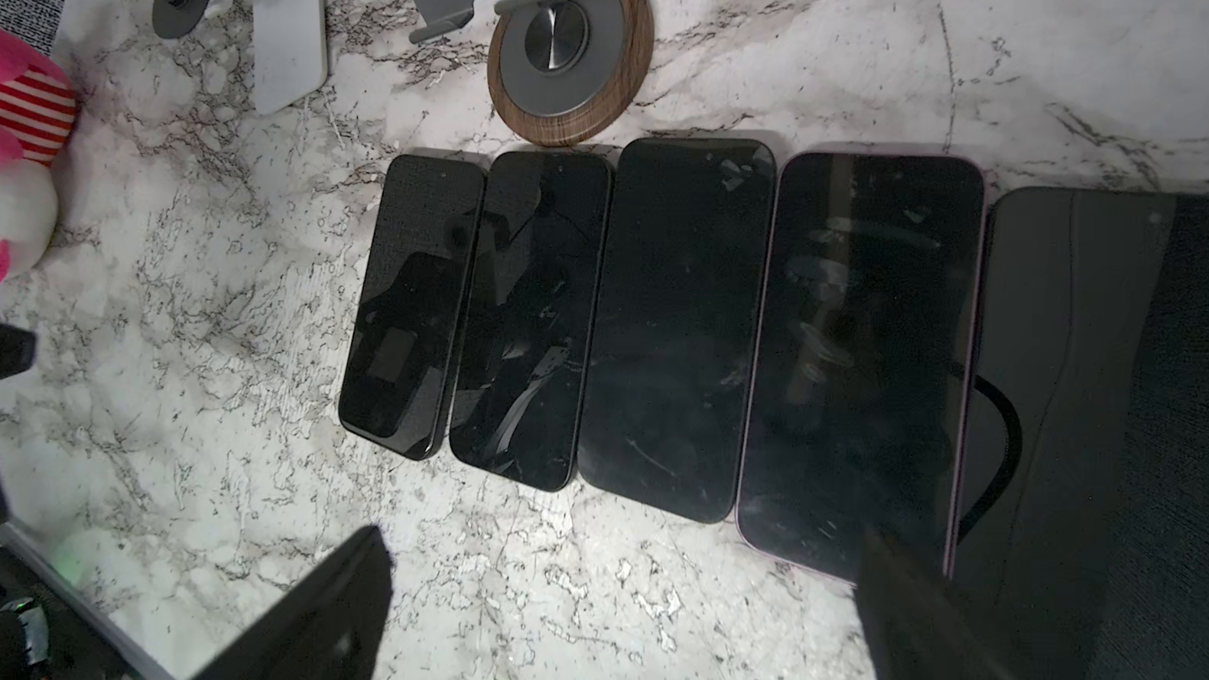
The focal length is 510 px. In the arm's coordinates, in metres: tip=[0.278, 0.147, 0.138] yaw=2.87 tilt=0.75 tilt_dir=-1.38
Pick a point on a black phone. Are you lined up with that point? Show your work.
Black phone: pixel (857, 409)
Going straight down, the gripper lands at: (728, 458)
Offset right in the picture ~ 0.047 m
Offset up in the picture ~ 0.018 m
Picture right, in the arm's axes = (cos(yaw), sin(yaw)) = (cos(2.87), sin(2.87)) = (-0.963, 0.268)
Picture up, in the arm's axes = (-sin(yaw), cos(yaw)) = (-0.268, -0.963)
Move = offset right * picture right + offset up * picture up = 0.047 * (-0.963, 0.268) + 0.018 * (-0.268, -0.963) = (-0.050, -0.005) m
New position = tip + move = (0.278, 0.147) + (-0.050, -0.005) = (0.228, 0.142) m
Distance to move = sqrt((-0.050)**2 + (-0.005)**2) = 0.050 m
Lined up (within 0.02 m)? 0.050 >= 0.02, so no
